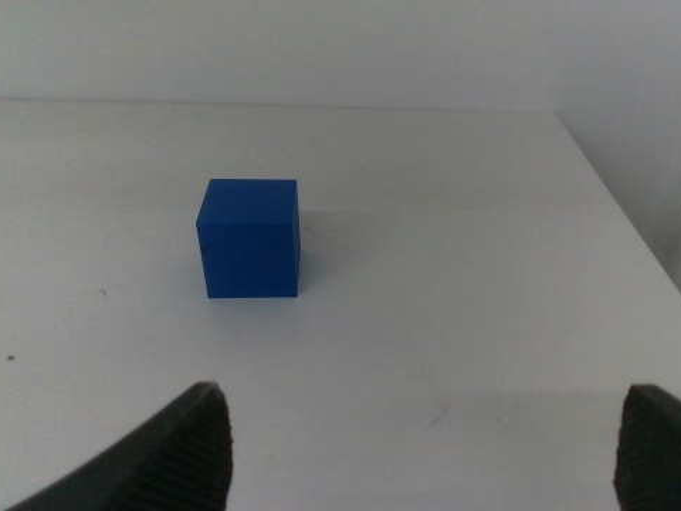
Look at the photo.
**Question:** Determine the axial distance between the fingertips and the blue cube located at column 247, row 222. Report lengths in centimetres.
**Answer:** 23.6 cm

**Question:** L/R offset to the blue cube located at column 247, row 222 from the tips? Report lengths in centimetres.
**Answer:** 8.8 cm to the left

